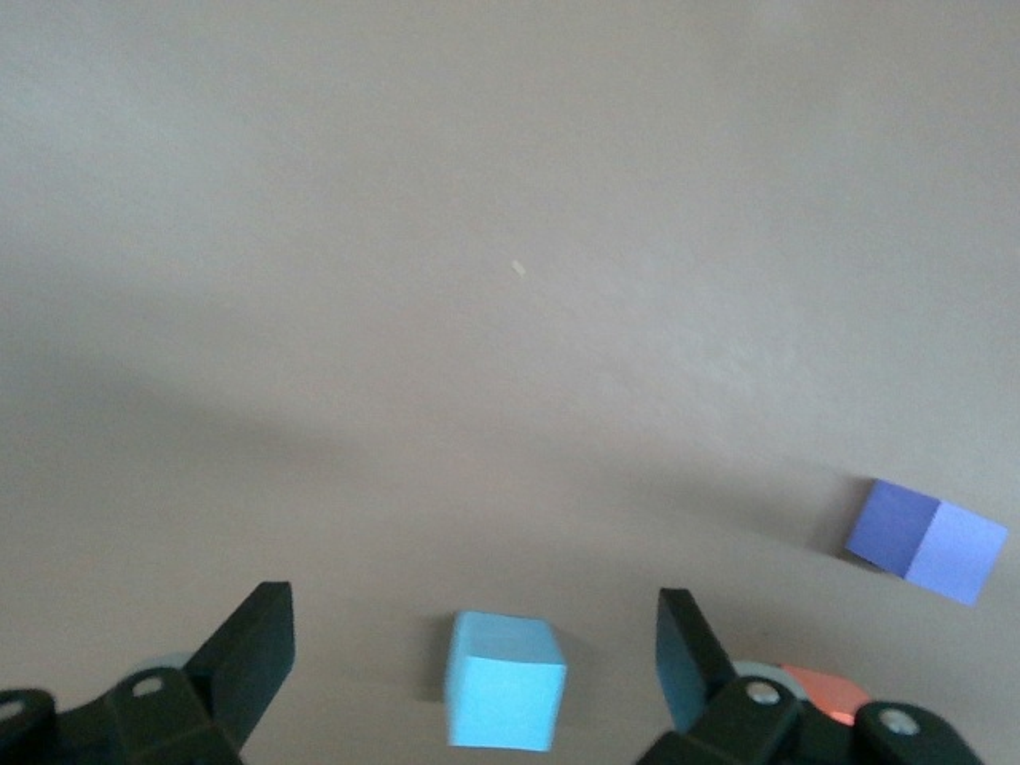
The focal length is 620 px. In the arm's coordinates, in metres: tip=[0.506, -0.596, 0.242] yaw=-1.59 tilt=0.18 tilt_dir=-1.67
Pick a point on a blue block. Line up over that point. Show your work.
Blue block: pixel (502, 682)
Going straight down, the gripper lands at: (433, 448)
Offset right in the picture: about 0.033 m
Offset up in the picture: about -0.129 m
Picture right, in the arm's axes = (cos(yaw), sin(yaw)) = (cos(-1.59), sin(-1.59)) = (-0.019, -1.000)
Picture up, in the arm's axes = (-sin(yaw), cos(yaw)) = (1.000, -0.019)
Move = offset right * picture right + offset up * picture up = 0.033 * (-0.019, -1.000) + (-0.129) * (1.000, -0.019) = (-0.130, -0.031) m
Goal = tip + move = (0.506, -0.596) + (-0.130, -0.031) = (0.376, -0.627) m
Distance to move = sqrt((-0.130)^2 + (-0.031)^2) = 0.134 m
Lined up to begin with (within 0.02 m)? 0.134 >= 0.02, so no
